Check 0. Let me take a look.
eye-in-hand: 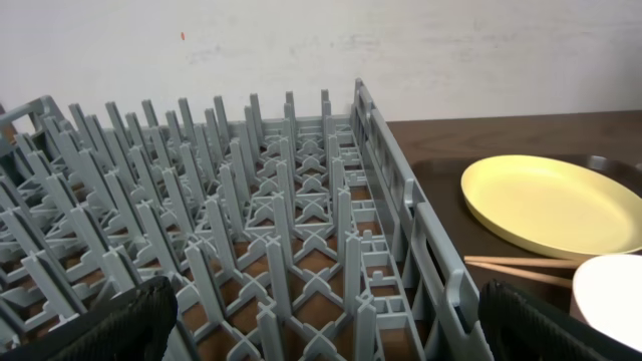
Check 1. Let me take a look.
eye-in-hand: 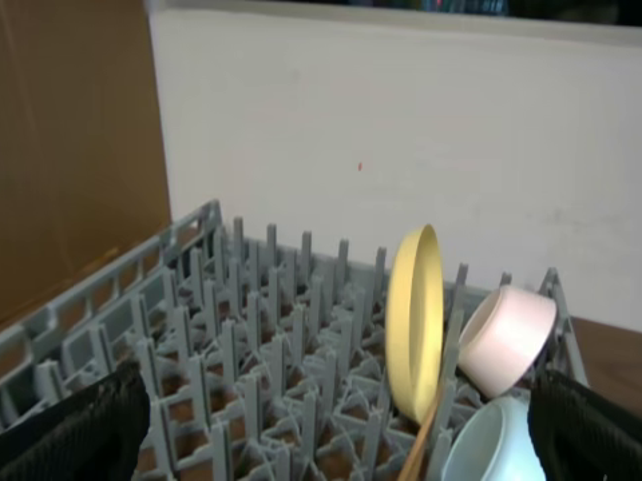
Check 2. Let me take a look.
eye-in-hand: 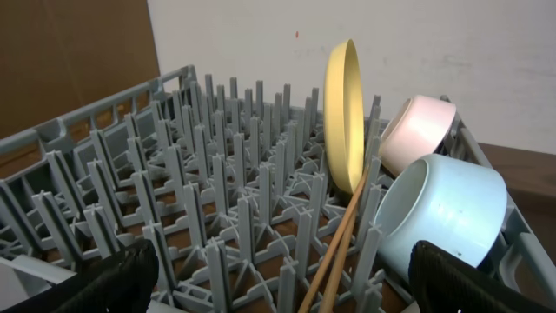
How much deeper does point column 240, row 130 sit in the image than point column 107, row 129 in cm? About 10.9cm further away.
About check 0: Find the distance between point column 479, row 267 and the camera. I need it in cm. Looks like 30.1cm.
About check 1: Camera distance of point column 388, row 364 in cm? The camera is 33.9cm from point column 388, row 364.
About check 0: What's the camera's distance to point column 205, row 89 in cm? Maybe 57.0cm.
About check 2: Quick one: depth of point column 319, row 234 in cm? Roughly 31.3cm from the viewpoint.
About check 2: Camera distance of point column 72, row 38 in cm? Estimated at 48.6cm.
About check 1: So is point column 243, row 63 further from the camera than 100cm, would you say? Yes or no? no
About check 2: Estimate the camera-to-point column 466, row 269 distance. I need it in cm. About 7.2cm.
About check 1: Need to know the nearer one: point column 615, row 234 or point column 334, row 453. Point column 334, row 453 sits closer.
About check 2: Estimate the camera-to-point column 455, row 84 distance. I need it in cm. Roughly 51.1cm from the viewpoint.
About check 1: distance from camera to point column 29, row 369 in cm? Roughly 40.2cm.
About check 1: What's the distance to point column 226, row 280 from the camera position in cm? Looks like 61.8cm.
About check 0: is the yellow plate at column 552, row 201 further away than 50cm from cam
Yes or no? no
